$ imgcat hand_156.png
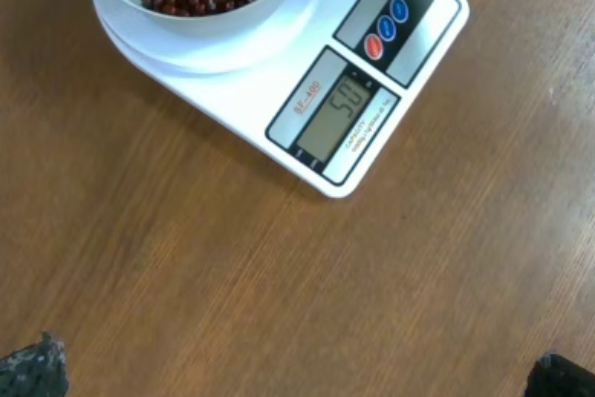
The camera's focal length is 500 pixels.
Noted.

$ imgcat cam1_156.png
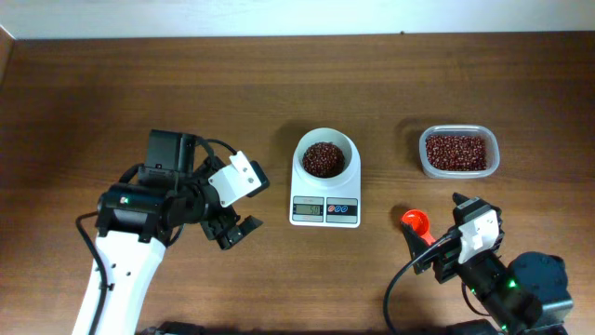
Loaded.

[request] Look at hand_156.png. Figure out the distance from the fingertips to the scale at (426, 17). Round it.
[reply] about 11 inches
